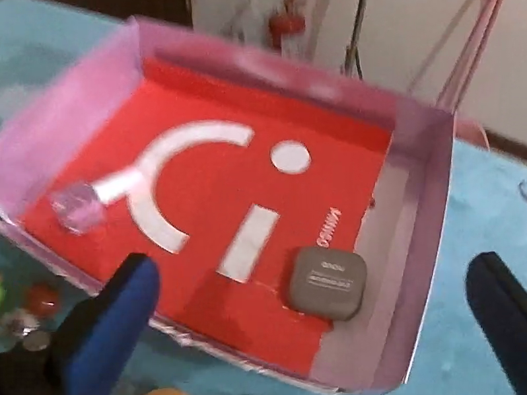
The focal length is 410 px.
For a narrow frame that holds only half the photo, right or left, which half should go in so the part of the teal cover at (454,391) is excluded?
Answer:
left
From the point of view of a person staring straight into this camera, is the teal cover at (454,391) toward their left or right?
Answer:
left
